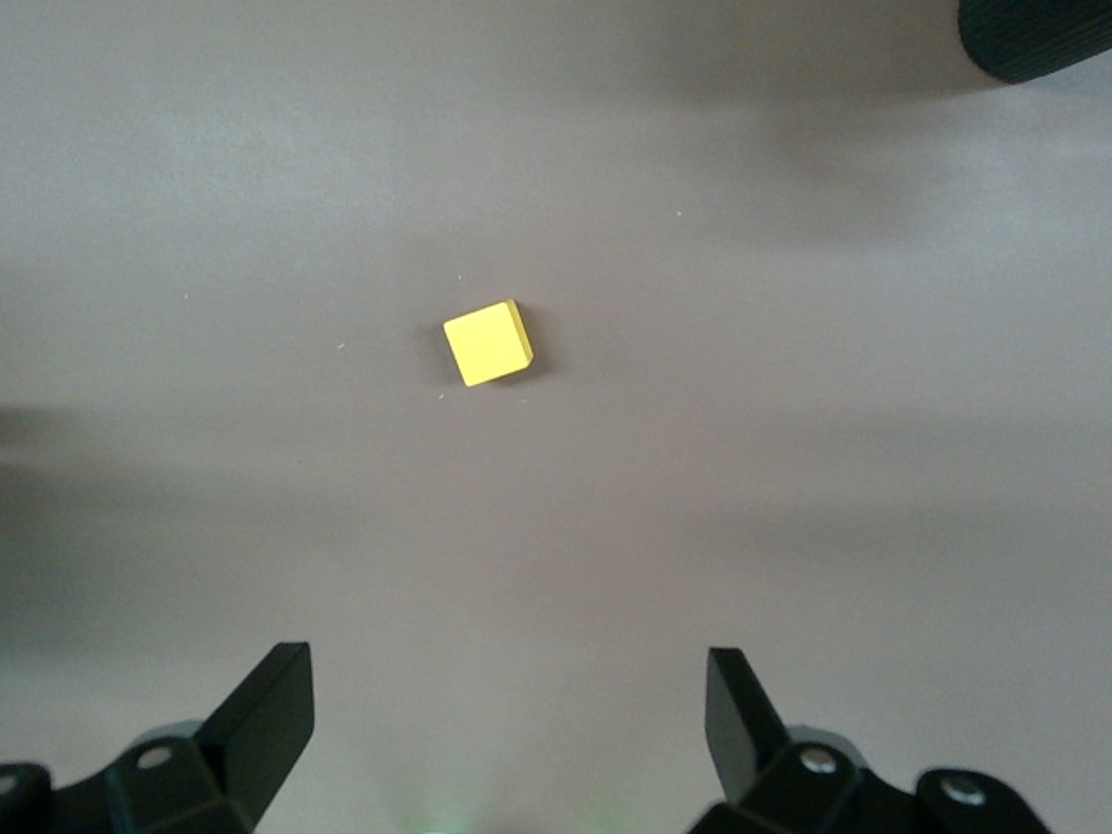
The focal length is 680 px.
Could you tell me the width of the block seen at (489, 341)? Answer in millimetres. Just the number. 54
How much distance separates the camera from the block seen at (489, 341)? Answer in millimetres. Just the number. 477
